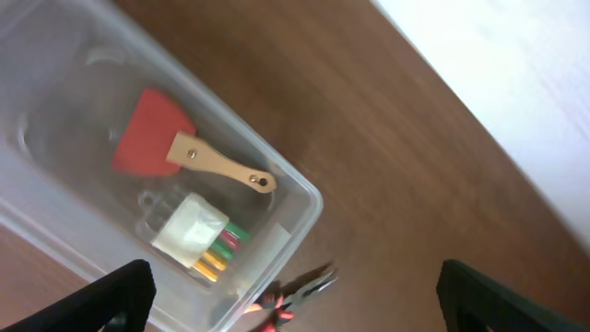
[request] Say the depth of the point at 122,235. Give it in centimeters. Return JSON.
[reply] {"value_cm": 33.8}
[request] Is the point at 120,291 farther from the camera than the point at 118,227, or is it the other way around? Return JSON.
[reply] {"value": "point at 118,227"}
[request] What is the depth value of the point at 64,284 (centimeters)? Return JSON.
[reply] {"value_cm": 32.5}
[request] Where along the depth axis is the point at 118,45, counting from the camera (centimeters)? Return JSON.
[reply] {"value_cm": 33.8}
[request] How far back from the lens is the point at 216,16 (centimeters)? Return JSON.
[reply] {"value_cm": 36.4}
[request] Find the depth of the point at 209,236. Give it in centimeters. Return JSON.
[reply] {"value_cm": 32.9}
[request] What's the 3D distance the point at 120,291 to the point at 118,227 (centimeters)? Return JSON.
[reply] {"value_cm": 30.2}
